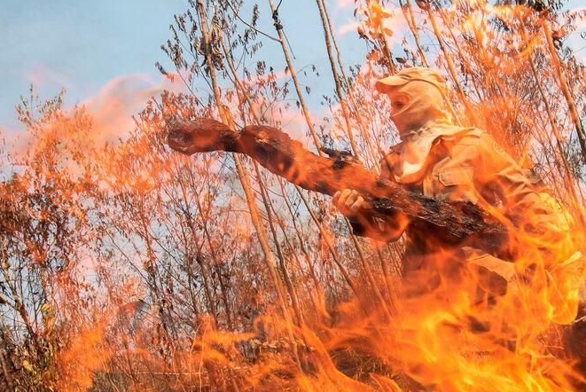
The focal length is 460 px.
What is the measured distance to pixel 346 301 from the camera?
1075 centimetres

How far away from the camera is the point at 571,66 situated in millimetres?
10333

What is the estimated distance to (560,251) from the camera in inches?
69.6

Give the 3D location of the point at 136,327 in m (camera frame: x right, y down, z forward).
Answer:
(-3.18, 2.69, 9.30)

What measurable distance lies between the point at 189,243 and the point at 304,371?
3969mm

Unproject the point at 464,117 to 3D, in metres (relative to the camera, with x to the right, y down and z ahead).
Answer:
(2.75, -1.25, 7.34)

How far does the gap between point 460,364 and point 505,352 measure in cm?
20

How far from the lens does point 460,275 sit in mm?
2017

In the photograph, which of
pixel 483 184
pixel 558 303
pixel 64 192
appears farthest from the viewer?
pixel 64 192

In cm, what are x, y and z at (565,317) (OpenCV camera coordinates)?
(106, 47, 176)

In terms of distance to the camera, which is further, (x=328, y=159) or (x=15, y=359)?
(x=15, y=359)

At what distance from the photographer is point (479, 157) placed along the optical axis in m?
2.04

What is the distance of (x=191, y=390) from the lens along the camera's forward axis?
4.69 metres

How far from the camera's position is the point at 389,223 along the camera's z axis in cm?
211

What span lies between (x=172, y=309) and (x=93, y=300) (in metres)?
1.59

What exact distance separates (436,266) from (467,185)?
0.39m

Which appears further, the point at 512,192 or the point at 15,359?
the point at 15,359

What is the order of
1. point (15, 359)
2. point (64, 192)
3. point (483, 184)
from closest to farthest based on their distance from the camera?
1. point (483, 184)
2. point (15, 359)
3. point (64, 192)

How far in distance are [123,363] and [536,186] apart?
8.33 m

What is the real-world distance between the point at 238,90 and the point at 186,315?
4.54m

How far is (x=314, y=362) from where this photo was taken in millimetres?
7094

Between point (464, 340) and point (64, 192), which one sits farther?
point (64, 192)

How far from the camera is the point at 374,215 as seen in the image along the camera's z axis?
2034 mm
